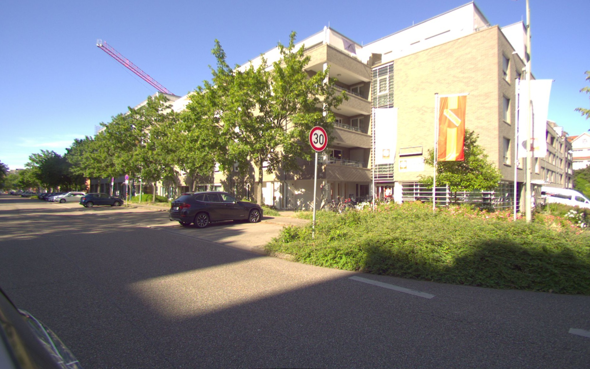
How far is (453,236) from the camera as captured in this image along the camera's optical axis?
249 inches

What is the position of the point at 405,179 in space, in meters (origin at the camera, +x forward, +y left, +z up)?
(24.21, -9.06, 0.29)

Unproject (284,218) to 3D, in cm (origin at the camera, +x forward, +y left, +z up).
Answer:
(1665, 33, -184)

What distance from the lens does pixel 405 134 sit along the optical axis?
24314mm

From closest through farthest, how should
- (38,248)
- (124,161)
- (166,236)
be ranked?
(38,248)
(166,236)
(124,161)

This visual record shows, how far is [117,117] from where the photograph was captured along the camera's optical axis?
107 feet

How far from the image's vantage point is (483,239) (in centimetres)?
625

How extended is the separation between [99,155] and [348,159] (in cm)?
3863

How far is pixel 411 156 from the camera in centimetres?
2388

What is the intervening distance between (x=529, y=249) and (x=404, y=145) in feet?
64.3

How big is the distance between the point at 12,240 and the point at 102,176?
38.7 meters

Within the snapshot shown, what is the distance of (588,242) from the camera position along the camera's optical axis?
18.0 feet

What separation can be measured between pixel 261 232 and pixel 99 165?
136ft

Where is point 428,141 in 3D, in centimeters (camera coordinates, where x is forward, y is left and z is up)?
(2293, -1034, 304)

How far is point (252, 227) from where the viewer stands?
1328cm

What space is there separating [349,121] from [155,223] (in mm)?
19352

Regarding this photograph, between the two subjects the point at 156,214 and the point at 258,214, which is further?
the point at 156,214

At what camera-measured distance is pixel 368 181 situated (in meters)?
26.2

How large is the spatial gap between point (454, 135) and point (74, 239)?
15856 millimetres

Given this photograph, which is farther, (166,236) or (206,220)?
(206,220)

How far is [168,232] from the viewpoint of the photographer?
1202 cm

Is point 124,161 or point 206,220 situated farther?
point 124,161

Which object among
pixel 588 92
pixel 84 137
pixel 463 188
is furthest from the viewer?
pixel 84 137
